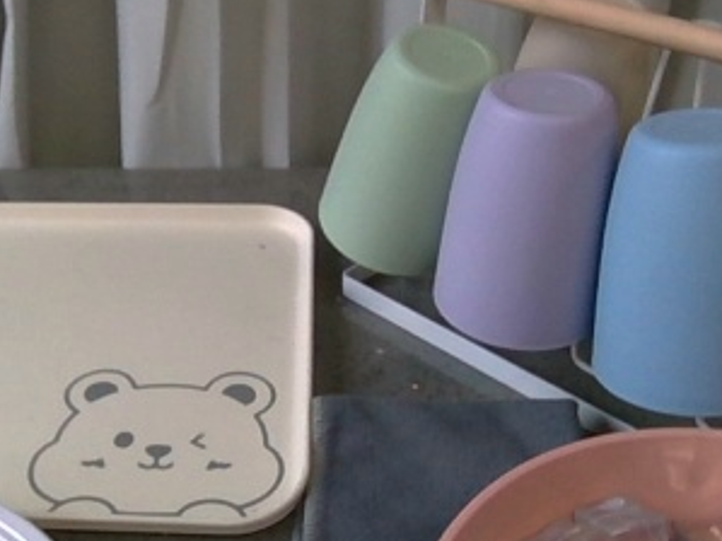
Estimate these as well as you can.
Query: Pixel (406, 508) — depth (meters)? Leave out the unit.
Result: 0.400
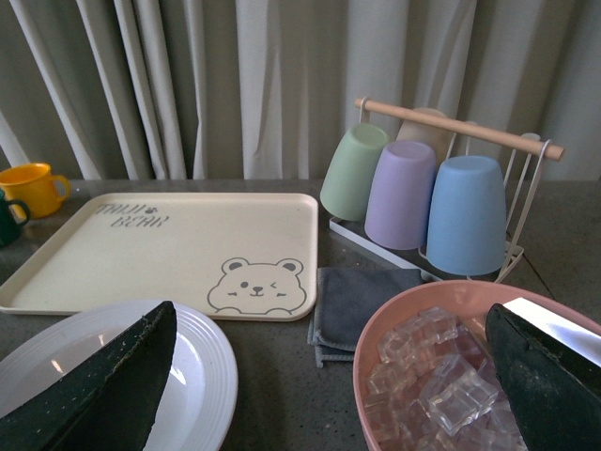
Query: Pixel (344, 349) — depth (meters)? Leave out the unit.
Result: 0.360
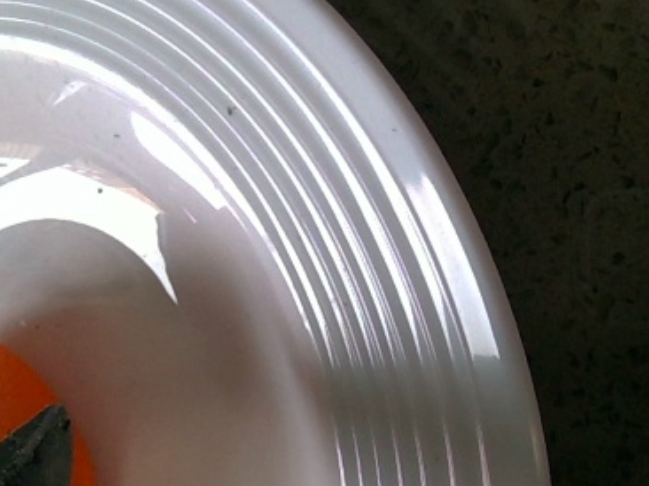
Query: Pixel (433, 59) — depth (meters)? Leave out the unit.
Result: 0.124
